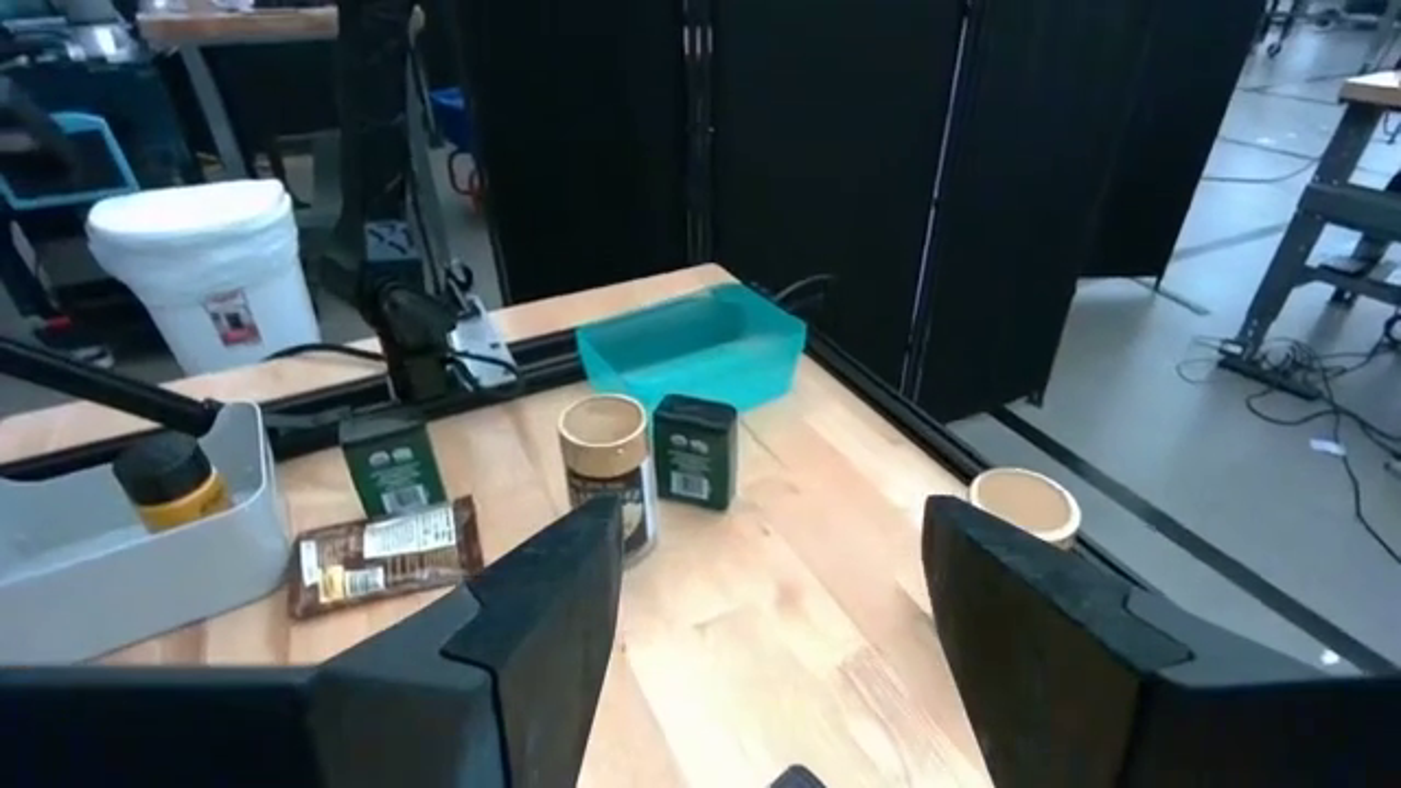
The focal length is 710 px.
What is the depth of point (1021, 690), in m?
0.077
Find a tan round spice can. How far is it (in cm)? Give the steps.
Pixel: (605, 449)
Edge pixels: (568, 484), (651, 475)
Span in pixels = sqrt((651 - 568)^2 + (484 - 475)^2) = 83 px
Actual span: about 5.3 cm
Depth = focal length * actual span / span in pixels = 710 * 5.3 / 83 = 45.3 cm
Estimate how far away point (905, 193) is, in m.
1.495
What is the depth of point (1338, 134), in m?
2.065
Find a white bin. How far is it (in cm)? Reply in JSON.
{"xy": [191, 241], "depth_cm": 150.0}
